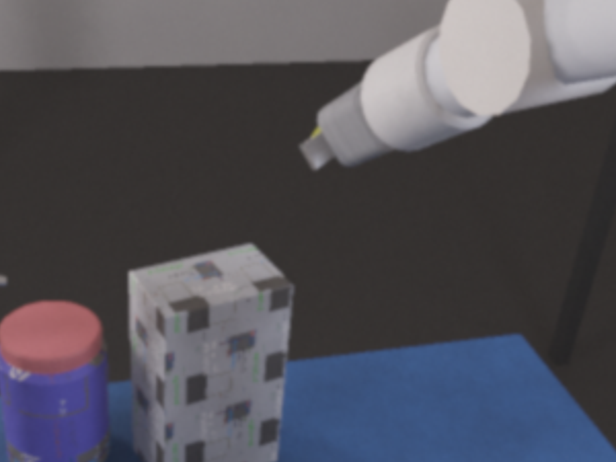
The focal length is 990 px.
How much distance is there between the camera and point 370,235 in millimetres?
2793

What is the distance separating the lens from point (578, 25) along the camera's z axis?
1.812 feet

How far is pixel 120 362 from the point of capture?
86.47 inches

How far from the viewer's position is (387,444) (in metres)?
0.812

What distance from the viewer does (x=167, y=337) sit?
2.162 feet

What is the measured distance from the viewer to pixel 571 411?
0.871 metres
